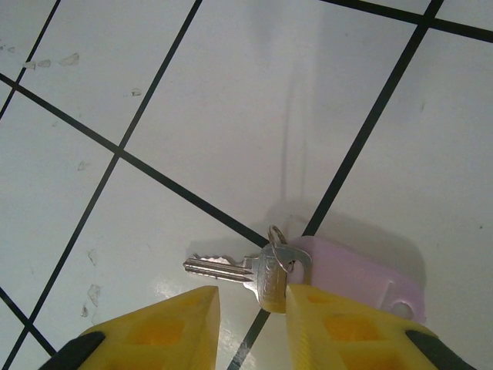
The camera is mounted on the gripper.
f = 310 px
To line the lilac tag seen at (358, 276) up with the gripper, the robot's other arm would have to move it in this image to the left.
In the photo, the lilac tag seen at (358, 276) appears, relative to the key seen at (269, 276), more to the right.
